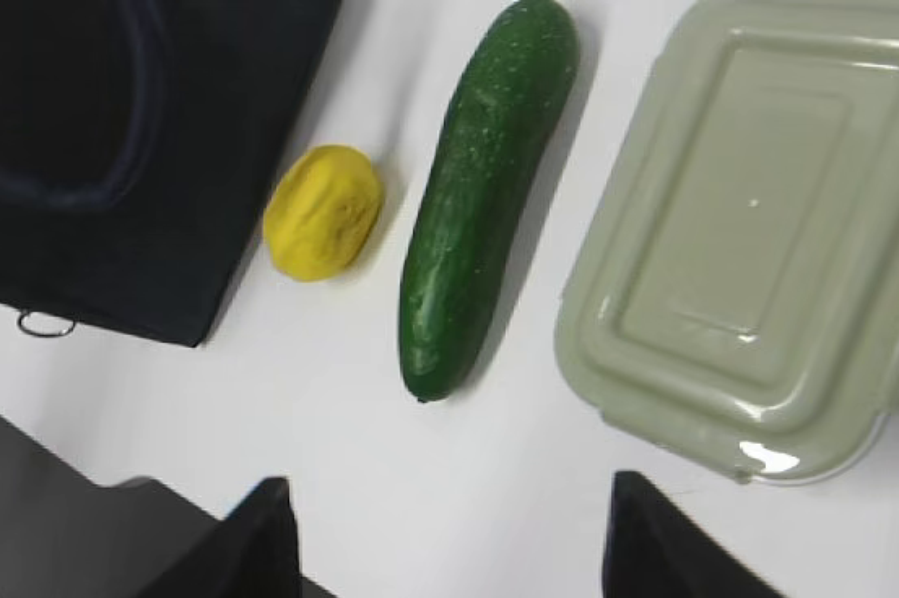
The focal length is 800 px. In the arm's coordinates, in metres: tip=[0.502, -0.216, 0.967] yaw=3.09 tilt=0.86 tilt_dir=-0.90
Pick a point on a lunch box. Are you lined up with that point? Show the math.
Lunch box: pixel (766, 244)
Going straight down, the gripper lands at: (773, 513)
Offset right in the picture ≈ 0.019 m
Offset up in the picture ≈ 0.076 m
Picture right, in the arm's axes = (cos(yaw), sin(yaw)) = (cos(3.09), sin(3.09)) = (-0.999, 0.052)
Picture up, in the arm's axes = (-sin(yaw), cos(yaw)) = (-0.052, -0.999)
Move = offset right × picture right + offset up × picture up = 0.019 × (-0.999, 0.052) + 0.076 × (-0.052, -0.999) = (-0.023, -0.075) m
Goal = tip + move = (0.502, -0.216) + (-0.023, -0.075) = (0.479, -0.291) m
Length of the move = √((-0.023)² + (-0.075)²) = 0.078 m
Lined up (within 0.02 m)? 0.078 ≥ 0.02, so no
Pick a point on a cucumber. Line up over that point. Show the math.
Cucumber: pixel (485, 186)
Going straight down, the gripper lands at: (773, 513)
Offset right in the picture ≈ -0.094 m
Offset up in the picture ≈ 0.130 m
Picture right, in the arm's axes = (cos(yaw), sin(yaw)) = (cos(3.09), sin(3.09)) = (-0.999, 0.052)
Picture up, in the arm's axes = (-sin(yaw), cos(yaw)) = (-0.052, -0.999)
Move = offset right × picture right + offset up × picture up = -0.094 × (-0.999, 0.052) + 0.130 × (-0.052, -0.999) = (0.087, -0.135) m
Goal = tip + move = (0.502, -0.216) + (0.087, -0.135) = (0.589, -0.351) m
Length of the move = √(0.087² + (-0.135)²) = 0.161 m
Lined up already (within 0.02 m)? 0.161 ≥ 0.02, so no
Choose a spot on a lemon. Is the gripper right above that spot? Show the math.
Lemon: pixel (321, 213)
Going straight down, the gripper lands at: (773, 513)
Offset right in the picture ≈ -0.183 m
Offset up in the picture ≈ 0.138 m
Picture right, in the arm's axes = (cos(yaw), sin(yaw)) = (cos(3.09), sin(3.09)) = (-0.999, 0.052)
Picture up, in the arm's axes = (-sin(yaw), cos(yaw)) = (-0.052, -0.999)
Move = offset right × picture right + offset up × picture up = -0.183 × (-0.999, 0.052) + 0.138 × (-0.052, -0.999) = (0.176, -0.147) m
Goal = tip + move = (0.502, -0.216) + (0.176, -0.147) = (0.678, -0.363) m
Length of the move = √(0.176² + (-0.147)²) = 0.229 m
Lined up (within 0.02 m)? 0.229 ≥ 0.02, so no
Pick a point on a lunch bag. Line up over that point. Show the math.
Lunch bag: pixel (109, 155)
Going straight down, the gripper lands at: (773, 513)
Offset right in the picture ≈ -0.226 m
Offset up in the picture ≈ 0.148 m
Picture right, in the arm's axes = (cos(yaw), sin(yaw)) = (cos(3.09), sin(3.09)) = (-0.999, 0.052)
Picture up, in the arm's axes = (-sin(yaw), cos(yaw)) = (-0.052, -0.999)
Move = offset right × picture right + offset up × picture up = -0.226 × (-0.999, 0.052) + 0.148 × (-0.052, -0.999) = (0.218, -0.160) m
Goal = tip + move = (0.502, -0.216) + (0.218, -0.160) = (0.720, -0.376) m
Length of the move = √(0.218² + (-0.160)²) = 0.270 m
Lined up already (within 0.02 m)? 0.270 ≥ 0.02, so no
